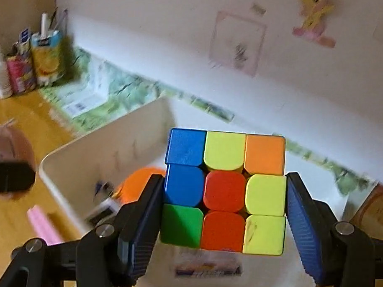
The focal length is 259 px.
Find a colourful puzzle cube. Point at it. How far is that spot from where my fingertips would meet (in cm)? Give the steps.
Where the fingertips would meet: at (228, 182), depth ≈ 12.9 cm
Colourful puzzle cube: at (224, 190), depth ≈ 10.8 cm
Ahead = object depth − fingertip depth = 10.8 − 12.9 = -2.1 cm
Right of the fingertips ≈ -0.2 cm
Down from the fingertips ≈ -0.2 cm
Straight-line distance = √(ahead² + right² + down²) = √((-2.1)² + (-0.2)² + (-0.2)²) = 2.1 cm
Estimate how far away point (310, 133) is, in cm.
31.3
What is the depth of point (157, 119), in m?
0.411
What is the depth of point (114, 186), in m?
0.340
